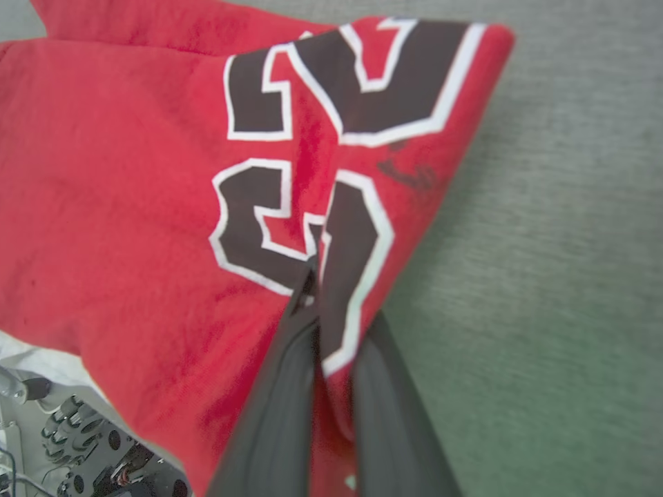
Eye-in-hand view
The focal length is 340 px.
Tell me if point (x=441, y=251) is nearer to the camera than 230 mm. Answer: yes
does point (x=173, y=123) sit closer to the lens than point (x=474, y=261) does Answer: no
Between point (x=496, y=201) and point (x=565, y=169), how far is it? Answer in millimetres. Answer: 19
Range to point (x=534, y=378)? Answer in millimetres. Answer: 91
